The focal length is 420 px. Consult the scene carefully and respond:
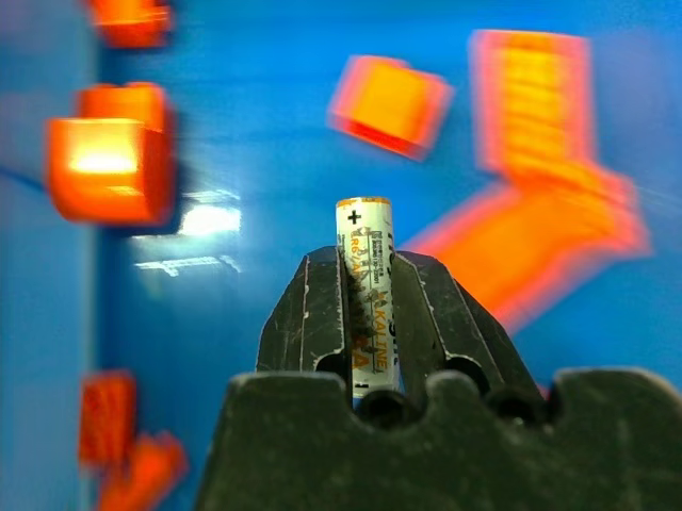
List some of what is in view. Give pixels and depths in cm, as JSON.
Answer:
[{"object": "slim white battery", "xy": [364, 272], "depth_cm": 10.2}]

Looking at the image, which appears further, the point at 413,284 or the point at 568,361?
the point at 568,361

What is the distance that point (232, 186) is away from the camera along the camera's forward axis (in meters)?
0.18

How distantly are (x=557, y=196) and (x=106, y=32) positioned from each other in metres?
0.20

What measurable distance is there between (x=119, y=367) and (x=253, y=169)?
0.312 feet

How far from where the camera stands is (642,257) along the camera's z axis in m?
0.17

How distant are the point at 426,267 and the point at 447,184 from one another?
4.01 inches

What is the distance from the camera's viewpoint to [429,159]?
0.18 meters

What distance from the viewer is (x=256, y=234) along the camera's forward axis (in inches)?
6.91

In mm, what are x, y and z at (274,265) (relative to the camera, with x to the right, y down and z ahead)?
(-25, 4, 174)

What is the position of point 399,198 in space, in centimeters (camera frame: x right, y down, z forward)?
(2.7, -2.4, 17.9)

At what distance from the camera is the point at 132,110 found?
16.6 cm

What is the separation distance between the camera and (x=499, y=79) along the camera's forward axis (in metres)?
0.19

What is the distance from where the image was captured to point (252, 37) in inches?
7.59

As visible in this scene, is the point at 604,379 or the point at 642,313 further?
the point at 642,313

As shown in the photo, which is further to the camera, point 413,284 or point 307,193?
point 307,193

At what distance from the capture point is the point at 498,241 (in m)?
0.17

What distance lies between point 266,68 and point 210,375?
13.5 centimetres
